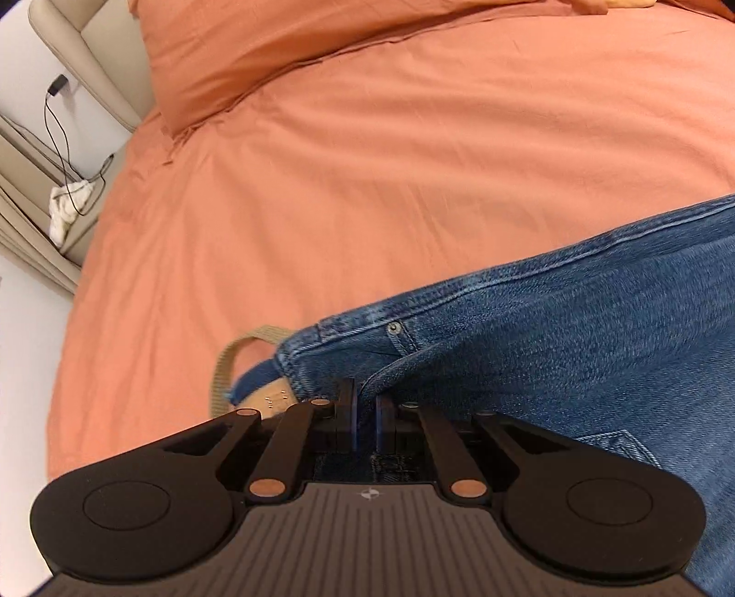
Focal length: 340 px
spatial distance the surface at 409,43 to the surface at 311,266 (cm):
32.1
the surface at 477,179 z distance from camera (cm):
20.6
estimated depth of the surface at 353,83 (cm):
31.6
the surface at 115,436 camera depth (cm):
24.3
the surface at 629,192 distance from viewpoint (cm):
16.0
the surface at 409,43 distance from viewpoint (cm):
32.0
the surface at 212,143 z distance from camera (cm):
39.4
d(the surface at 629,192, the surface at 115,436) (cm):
46.1
